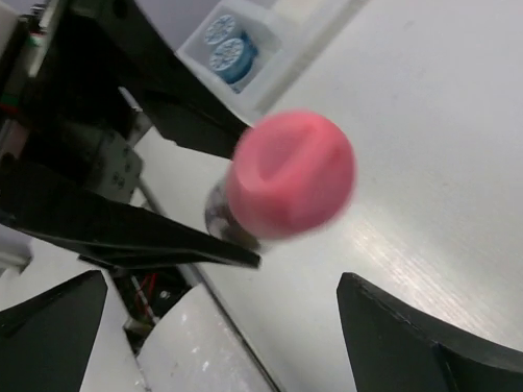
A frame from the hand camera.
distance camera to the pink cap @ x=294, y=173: 5.1 in
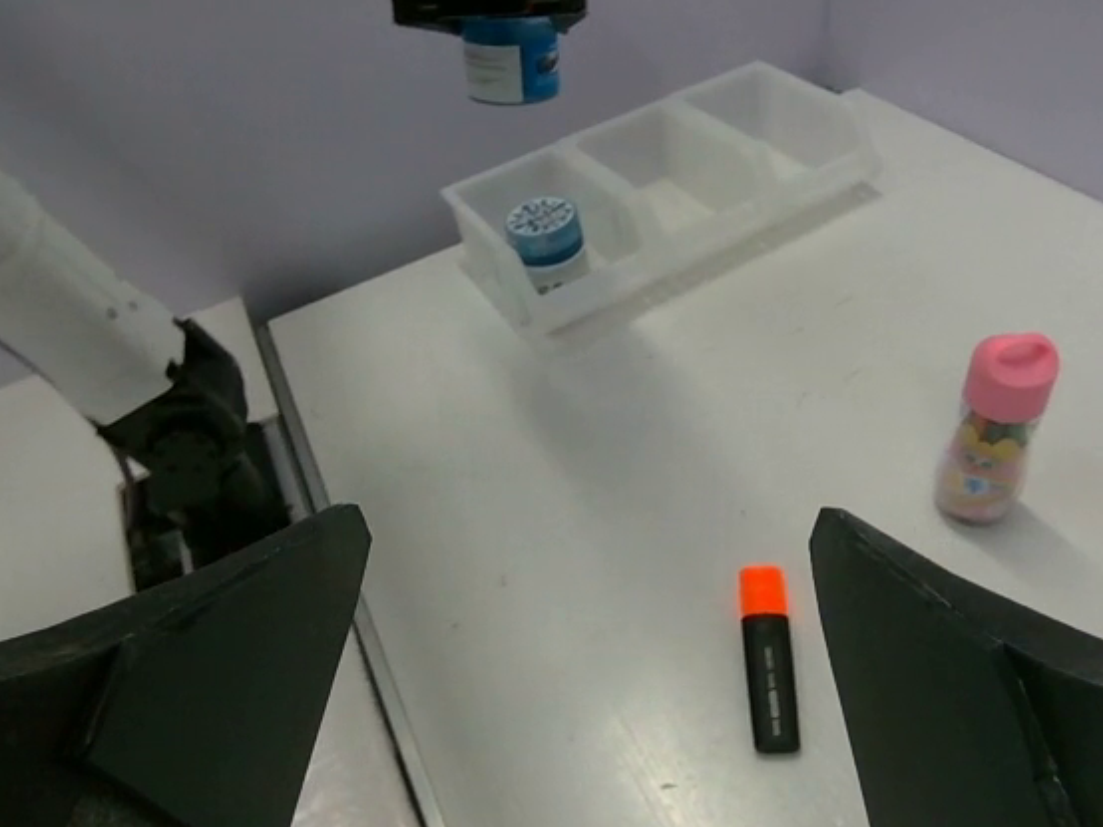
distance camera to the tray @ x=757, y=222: 26.9 in
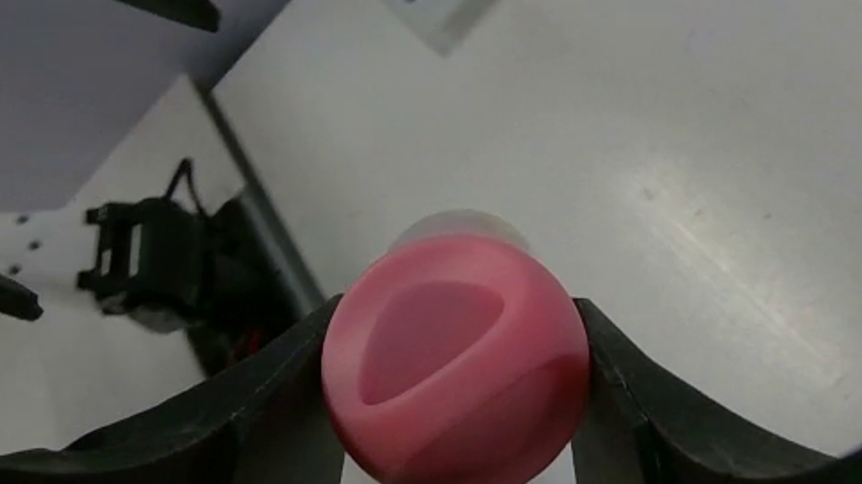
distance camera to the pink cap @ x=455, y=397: 3.8 in
